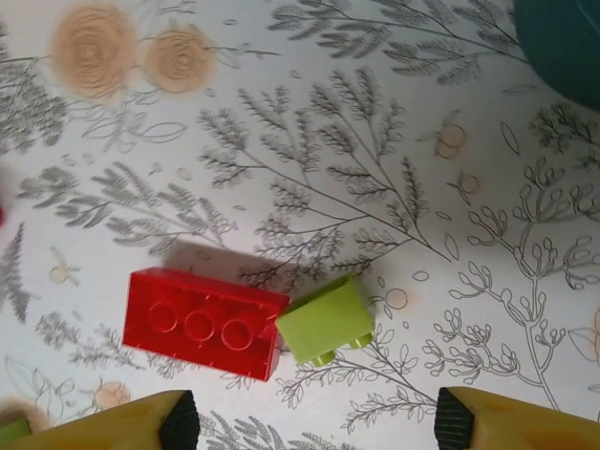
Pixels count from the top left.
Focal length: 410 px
Operator: So to get the teal container located at (583, 46) to the red lego located at (200, 320), are we moving it closer to the camera or farther from the camera?
Robot: farther
Operator: left or right: the red lego located at (200, 320) position relative to gripper in the image?
Robot: left
Operator: Is the light green lego located at (328, 319) close enough for the gripper's fingertips, given they can travel 30 millimeters at most? True or false?
Robot: false
Operator: For the teal container located at (583, 46) to end up at the light green lego located at (328, 319), does it shift right or left?
Robot: left
Operator: If the goal is to widen the gap to the teal container located at (583, 46), should the gripper travel up or down in the image?
Robot: down
